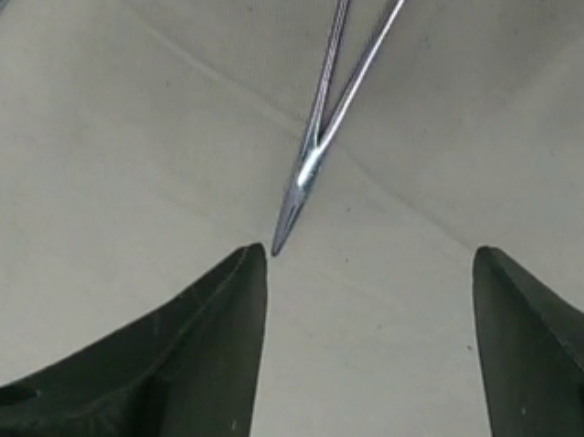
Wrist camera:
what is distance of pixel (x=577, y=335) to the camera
approximately 9.3 cm
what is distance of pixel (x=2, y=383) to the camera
approximately 28.1 cm
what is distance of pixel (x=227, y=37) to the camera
approximately 16.3 cm
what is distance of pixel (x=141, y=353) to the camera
approximately 9.3 cm
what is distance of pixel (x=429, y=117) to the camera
approximately 16.7 cm
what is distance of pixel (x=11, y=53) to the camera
approximately 17.8 cm
